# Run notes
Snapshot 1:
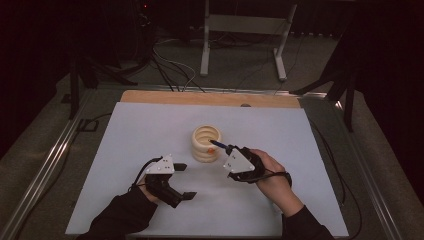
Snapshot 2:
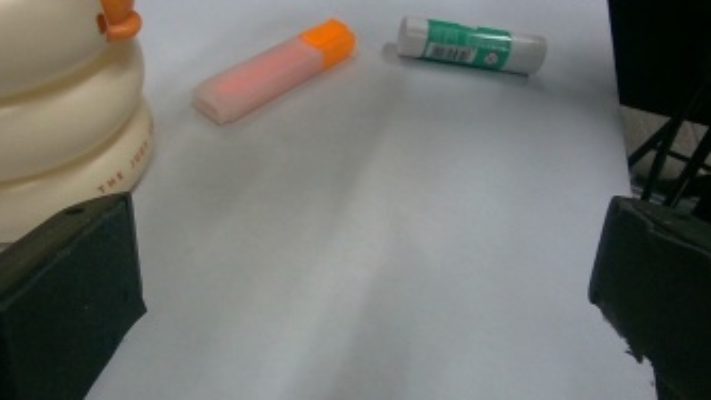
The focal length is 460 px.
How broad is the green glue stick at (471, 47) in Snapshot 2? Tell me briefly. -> About 1.0 inches.
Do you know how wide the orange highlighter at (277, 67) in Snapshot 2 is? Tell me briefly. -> Around 1.1 inches across.
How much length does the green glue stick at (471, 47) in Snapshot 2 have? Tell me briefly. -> Somewhere around 3.9 inches.
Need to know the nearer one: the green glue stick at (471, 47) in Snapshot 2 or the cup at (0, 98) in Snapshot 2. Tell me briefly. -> I'd say the cup.
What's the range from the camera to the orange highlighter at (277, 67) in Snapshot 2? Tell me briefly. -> Maybe 10.3 inches.
